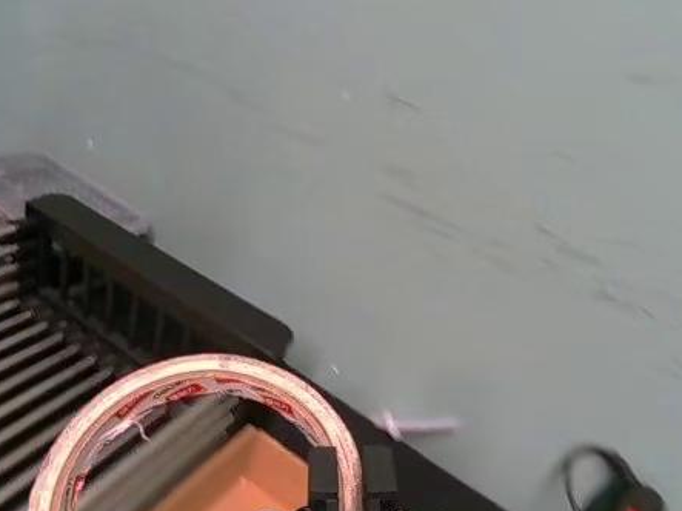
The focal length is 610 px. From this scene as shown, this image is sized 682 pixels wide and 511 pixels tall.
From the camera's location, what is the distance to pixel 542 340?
0.37m

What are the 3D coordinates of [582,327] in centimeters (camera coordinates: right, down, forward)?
(14.0, 4.2, 35.2)

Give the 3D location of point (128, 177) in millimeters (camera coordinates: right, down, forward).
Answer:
(-186, -68, 528)

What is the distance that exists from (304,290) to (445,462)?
0.534 feet

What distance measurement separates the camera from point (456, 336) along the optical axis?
398 millimetres

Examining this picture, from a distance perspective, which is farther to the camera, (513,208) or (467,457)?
(467,457)

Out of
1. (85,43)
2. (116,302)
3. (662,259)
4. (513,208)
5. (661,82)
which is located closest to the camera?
(661,82)

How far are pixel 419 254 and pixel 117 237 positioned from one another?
0.658 feet

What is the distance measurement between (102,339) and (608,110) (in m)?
0.35

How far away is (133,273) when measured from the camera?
0.38 meters

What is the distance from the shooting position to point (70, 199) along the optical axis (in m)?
0.43

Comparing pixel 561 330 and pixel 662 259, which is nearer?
pixel 662 259

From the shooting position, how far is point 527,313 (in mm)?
368

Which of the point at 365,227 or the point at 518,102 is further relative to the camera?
the point at 365,227

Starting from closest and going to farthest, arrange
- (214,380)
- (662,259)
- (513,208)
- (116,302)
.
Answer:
(214,380) < (662,259) < (513,208) < (116,302)

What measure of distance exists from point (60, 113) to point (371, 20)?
1.092 ft

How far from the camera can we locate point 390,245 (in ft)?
1.33

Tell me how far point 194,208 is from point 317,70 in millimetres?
166

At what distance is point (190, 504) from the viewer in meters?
0.32

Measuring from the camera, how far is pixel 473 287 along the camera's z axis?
0.38m

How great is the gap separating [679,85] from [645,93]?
15 millimetres

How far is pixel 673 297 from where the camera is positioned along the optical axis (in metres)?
0.32

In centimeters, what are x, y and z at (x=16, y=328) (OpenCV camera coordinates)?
(-22.7, 5.1, 41.4)
